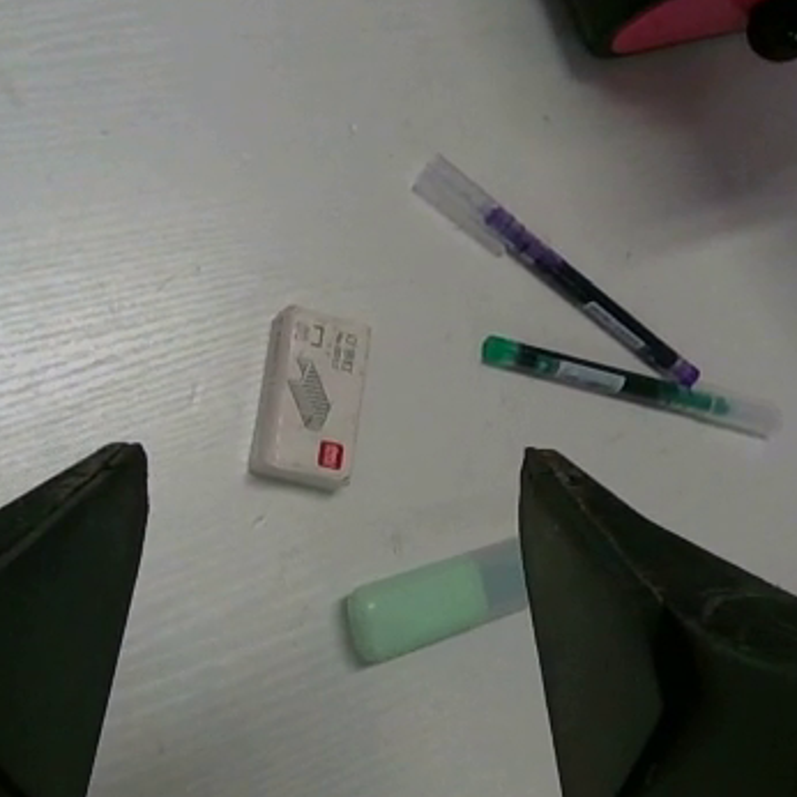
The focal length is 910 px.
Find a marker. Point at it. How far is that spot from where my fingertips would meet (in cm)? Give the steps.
Where the fingertips would meet: at (327, 467), depth ≈ 14.9 cm
Marker: at (441, 185), depth ≈ 34.4 cm
Forward = object depth - fingertip depth = 34.4 - 14.9 = 19.5 cm
Right of the fingertips ≈ 3.6 cm
Down from the fingertips ≈ -8.5 cm
Distance = sqrt(forward^2 + right^2 + down^2) = sqrt(19.5^2 + 3.6^2 + (-8.5)^2) = 21.6 cm
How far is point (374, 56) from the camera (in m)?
0.35
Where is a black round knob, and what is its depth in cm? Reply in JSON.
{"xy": [784, 24], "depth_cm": 38.5}
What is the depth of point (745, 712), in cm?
6.1
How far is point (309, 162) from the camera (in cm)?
32.8
